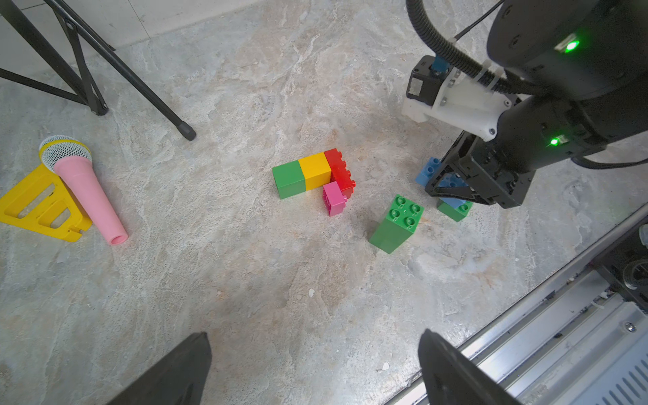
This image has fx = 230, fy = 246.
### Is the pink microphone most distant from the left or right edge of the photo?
right

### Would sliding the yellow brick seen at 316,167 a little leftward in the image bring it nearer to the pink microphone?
yes

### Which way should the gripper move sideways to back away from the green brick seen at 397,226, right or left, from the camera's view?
left

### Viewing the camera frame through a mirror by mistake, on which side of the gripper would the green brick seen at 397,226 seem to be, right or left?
left

